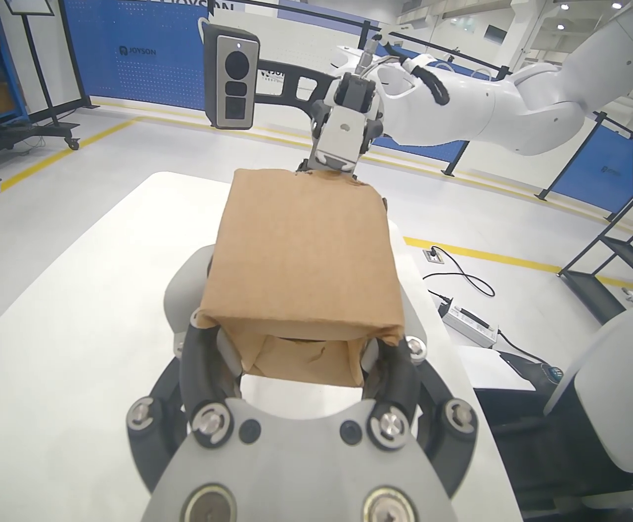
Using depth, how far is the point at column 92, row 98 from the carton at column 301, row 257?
That's roughly 156.2 inches.
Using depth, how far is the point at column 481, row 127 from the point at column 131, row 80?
That's roughly 138.3 inches.
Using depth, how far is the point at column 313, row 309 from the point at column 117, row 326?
That's roughly 11.7 inches.
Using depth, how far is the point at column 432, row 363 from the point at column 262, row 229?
That's roughly 13.5 inches.
